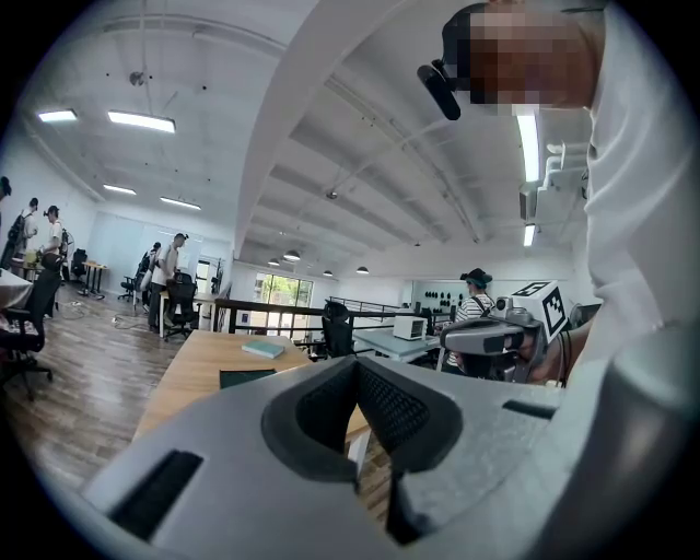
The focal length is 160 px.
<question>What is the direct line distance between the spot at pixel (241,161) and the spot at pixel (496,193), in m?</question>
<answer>5.434 m</answer>
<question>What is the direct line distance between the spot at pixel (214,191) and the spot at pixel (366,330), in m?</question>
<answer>5.708 m</answer>
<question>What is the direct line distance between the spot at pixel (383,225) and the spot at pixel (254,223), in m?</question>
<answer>4.704 m</answer>
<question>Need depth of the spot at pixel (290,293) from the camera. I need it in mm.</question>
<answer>5900 mm</answer>
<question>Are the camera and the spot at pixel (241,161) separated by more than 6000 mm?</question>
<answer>no</answer>
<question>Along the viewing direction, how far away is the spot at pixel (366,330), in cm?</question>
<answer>223.9 cm</answer>
